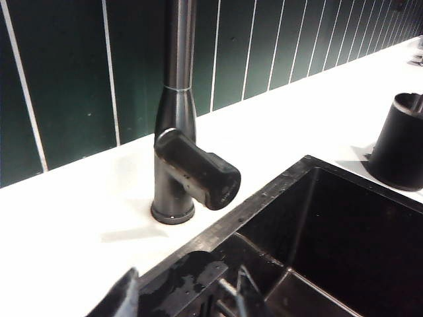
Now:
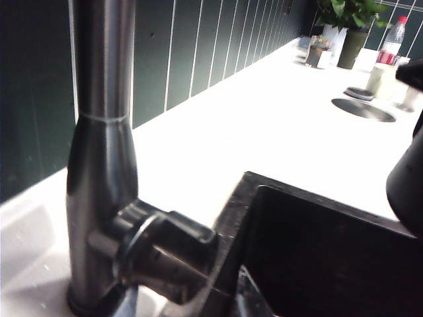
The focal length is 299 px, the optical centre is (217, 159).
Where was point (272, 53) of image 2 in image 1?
[376, 53]
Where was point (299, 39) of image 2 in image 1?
[421, 38]
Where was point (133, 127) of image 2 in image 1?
[212, 110]
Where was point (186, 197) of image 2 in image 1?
[247, 167]
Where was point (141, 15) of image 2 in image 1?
[224, 24]
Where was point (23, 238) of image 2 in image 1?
[132, 167]
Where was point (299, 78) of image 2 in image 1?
[405, 79]
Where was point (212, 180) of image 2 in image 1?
[274, 159]
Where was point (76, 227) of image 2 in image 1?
[158, 156]
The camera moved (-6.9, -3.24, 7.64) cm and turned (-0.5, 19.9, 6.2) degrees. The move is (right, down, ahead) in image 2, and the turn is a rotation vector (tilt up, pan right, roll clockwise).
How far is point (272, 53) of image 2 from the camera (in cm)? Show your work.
Same point in image 1: (376, 53)
Lens distortion: small
Without the rotation = (376, 53) rotated by (0.5, -19.9, -6.2) degrees = (249, 51)
Disparity in x = 249 - 272 = -23 px
Pixels from centre = 249 - 217 = 32 px
Depth = (focal length * move right - pixels from centre * move ahead) / disparity = (299 * (-6.9) - 32 * 7.64) / (-23) = (-2063.1 - 244.48) / (-23) = -2307.58 / (-23) = 100.3 cm
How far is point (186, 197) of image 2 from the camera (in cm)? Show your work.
Same point in image 1: (247, 167)
Lens distortion: small
Without the rotation = (247, 167) rotated by (0.5, -19.9, -6.2) degrees = (142, 167)
Disparity in x = 142 - 186 = -44 px
Pixels from centre = 142 - 217 = -75 px
Depth = (focal length * move right - pixels from centre * move ahead) / disparity = (299 * (-6.9) - (-75) * 7.64) / (-44) = (-2063.1 - (-573)) / (-44) = -1490.1 / (-44) = 33.9 cm
